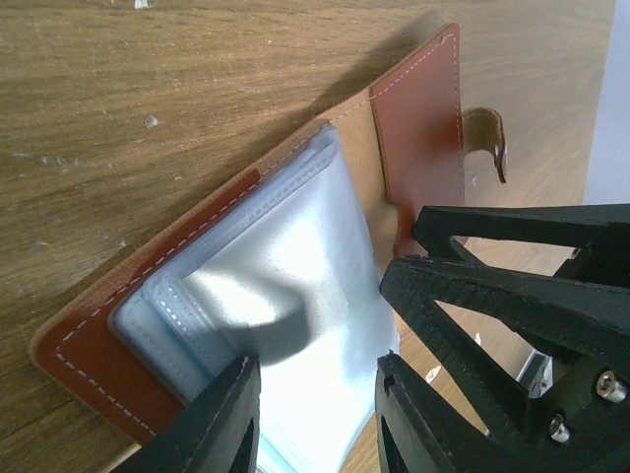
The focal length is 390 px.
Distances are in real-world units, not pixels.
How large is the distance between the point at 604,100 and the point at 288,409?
52.5 cm

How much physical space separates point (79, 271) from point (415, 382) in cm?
6.8

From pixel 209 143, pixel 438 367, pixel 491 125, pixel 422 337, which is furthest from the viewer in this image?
pixel 438 367

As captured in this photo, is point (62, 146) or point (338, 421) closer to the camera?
point (62, 146)

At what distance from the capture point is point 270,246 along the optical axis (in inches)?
3.68

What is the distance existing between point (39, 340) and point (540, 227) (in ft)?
0.483

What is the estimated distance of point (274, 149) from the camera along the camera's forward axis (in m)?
0.099

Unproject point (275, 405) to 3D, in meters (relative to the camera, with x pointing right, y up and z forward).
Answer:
(-0.011, -0.046, 0.107)

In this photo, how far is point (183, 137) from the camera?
81mm

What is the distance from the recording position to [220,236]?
0.280 ft

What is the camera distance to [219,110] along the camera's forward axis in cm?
8.6

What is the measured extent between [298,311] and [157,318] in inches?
1.52

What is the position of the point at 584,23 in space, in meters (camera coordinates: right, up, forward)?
(0.221, 0.177, 0.312)

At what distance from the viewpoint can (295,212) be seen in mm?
97

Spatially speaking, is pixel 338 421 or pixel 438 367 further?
pixel 438 367

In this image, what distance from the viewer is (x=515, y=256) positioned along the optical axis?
0.955ft

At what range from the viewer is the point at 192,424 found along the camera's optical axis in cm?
6.2
